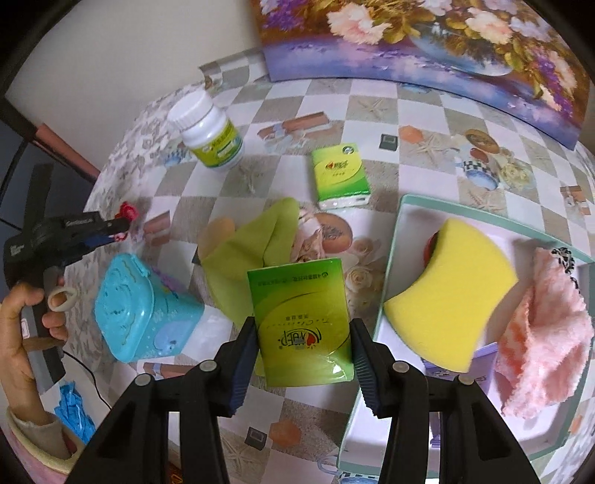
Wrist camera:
If the white pill bottle at (208, 130) tows the yellow sponge behind it, which way is the pair heading in the image, left or right? Answer: left
Turn this photo 90° to the right: does the yellow sponge end up above or below the green tissue pack? Answer: below
Reading the picture as a north-up map, is the white pill bottle at (208, 130) further south than the green tissue pack? Answer: no
If the rule is 'grab the green tissue pack unless it is farther from the camera than the white pill bottle at (208, 130)', should the green tissue pack be grabbed? Answer: yes
Which way could the white pill bottle at (208, 130) slide in the image and risk hitting the green tissue pack, right or left? Answer: right
Pulled directly away from the camera, would the white pill bottle at (208, 130) lead the way ahead of the green tissue pack? Answer: yes
